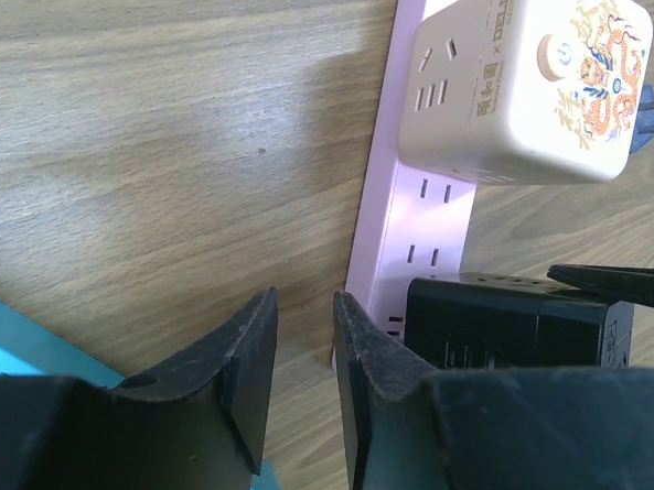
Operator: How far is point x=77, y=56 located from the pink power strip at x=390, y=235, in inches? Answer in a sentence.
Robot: A straight line from point x=77, y=56 to the pink power strip at x=390, y=235 would be 5.2 in long.
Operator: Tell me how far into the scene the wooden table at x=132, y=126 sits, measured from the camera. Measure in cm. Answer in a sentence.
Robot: The wooden table at x=132, y=126 has a depth from the camera of 15.8 cm.
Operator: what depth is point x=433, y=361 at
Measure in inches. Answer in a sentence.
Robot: Point x=433, y=361 lies at roughly 6.2 in from the camera.
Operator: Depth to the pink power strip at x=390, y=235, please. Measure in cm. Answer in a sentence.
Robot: The camera sees the pink power strip at x=390, y=235 at a depth of 17.6 cm.
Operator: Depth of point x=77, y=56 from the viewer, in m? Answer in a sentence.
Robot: From where the picture was taken, point x=77, y=56 is about 0.148 m away.
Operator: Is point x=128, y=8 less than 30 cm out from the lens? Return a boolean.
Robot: True
